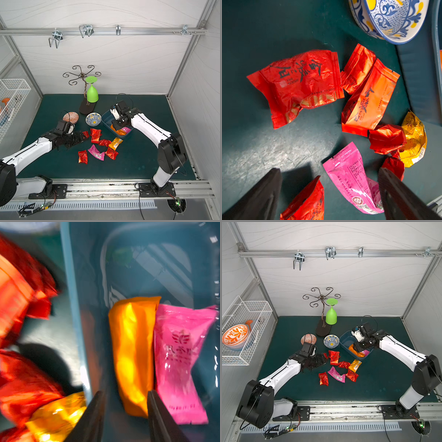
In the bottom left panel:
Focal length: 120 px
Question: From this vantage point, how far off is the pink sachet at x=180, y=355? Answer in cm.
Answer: ~12.0 cm

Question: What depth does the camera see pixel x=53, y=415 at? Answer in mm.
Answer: ~146 mm

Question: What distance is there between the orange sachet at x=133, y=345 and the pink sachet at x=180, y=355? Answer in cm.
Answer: ~5.0 cm

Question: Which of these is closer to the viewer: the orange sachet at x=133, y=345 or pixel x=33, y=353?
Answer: The orange sachet at x=133, y=345

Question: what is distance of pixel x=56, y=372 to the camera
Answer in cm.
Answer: ~17.4 cm

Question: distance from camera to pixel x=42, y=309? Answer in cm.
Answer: ~15.1 cm

